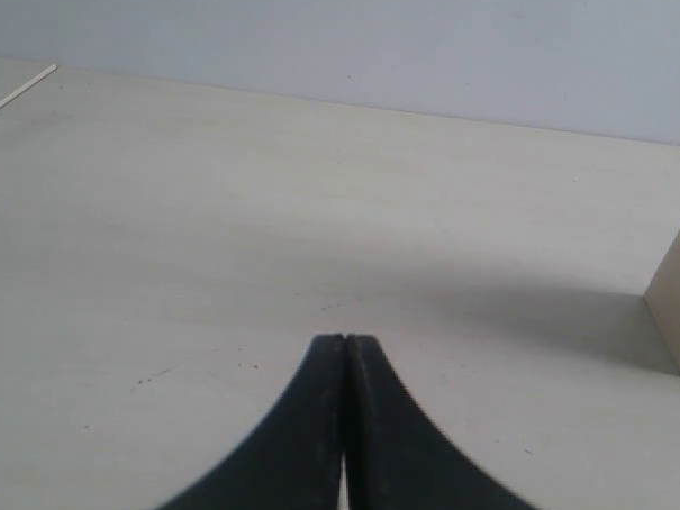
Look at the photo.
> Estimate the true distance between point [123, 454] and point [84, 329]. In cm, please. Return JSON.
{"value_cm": 9.5}
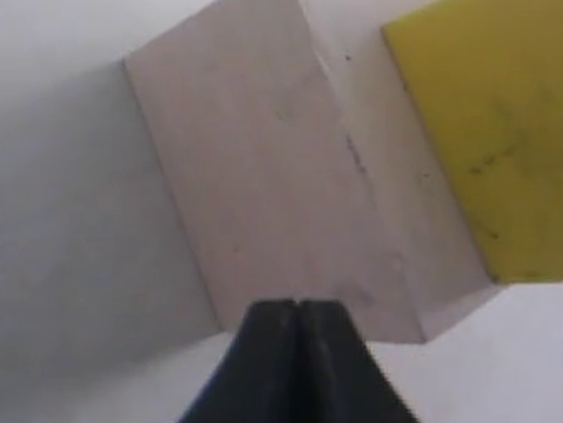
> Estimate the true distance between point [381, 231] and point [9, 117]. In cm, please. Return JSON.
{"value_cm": 9.5}
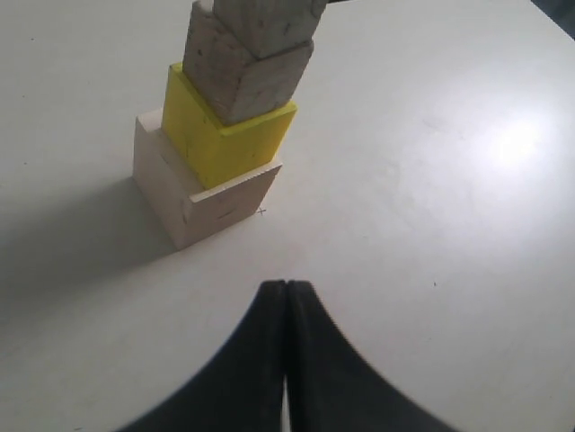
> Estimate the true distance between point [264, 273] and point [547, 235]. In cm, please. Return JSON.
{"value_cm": 34.1}
